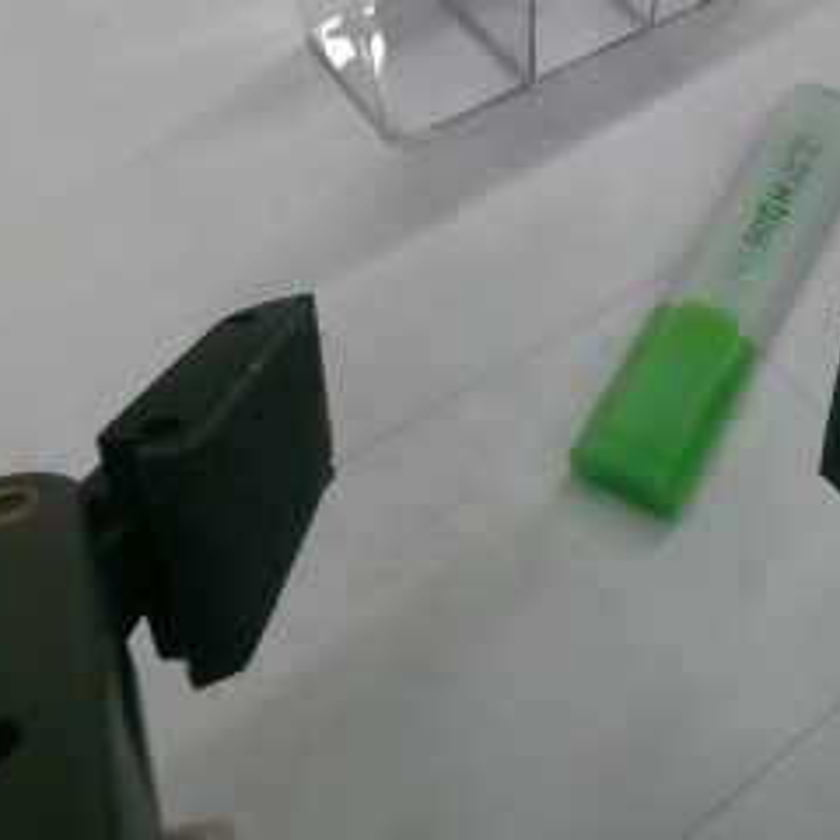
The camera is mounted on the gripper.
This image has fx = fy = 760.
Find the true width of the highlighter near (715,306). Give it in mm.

25 mm

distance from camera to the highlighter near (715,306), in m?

0.161 m

